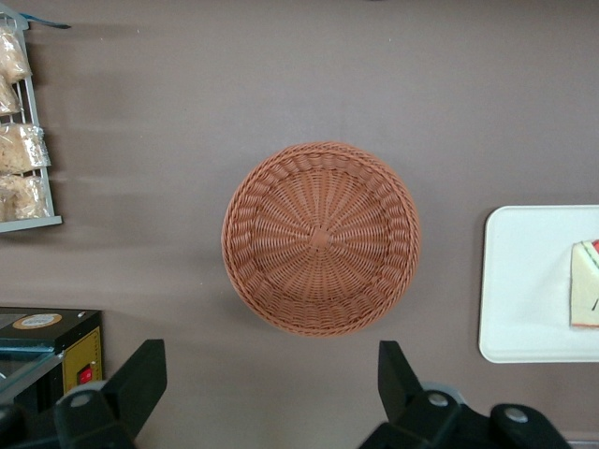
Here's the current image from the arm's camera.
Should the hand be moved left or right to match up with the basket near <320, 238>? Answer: Right
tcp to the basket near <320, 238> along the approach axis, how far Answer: About 0.41m
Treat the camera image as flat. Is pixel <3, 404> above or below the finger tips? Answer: Below
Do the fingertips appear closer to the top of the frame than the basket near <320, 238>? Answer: No
